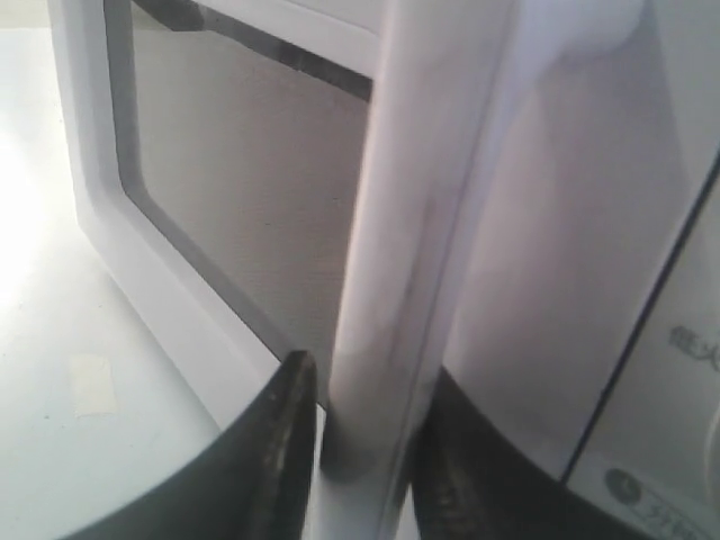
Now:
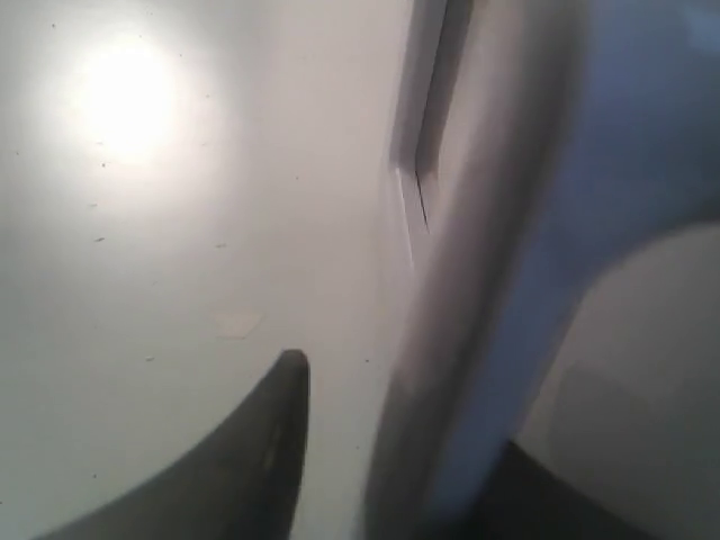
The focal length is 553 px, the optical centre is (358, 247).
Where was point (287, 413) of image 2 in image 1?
on the gripper
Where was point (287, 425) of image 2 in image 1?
on the gripper
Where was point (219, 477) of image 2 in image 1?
on the gripper
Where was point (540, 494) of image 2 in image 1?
on the gripper
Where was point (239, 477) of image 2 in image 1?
on the gripper
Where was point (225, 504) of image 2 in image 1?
on the gripper
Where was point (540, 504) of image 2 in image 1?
on the gripper
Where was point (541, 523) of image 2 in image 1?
on the gripper
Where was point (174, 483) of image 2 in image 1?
on the gripper
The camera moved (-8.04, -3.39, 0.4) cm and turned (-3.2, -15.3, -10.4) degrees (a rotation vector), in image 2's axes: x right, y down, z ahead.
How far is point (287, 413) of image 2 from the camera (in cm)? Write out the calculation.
Same point in image 1: it moves with the camera, so can't triangulate
Estimated depth ≈ 8.9 cm
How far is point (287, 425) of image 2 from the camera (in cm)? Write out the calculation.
Same point in image 1: it moves with the camera, so can't triangulate
Estimated depth ≈ 8.9 cm
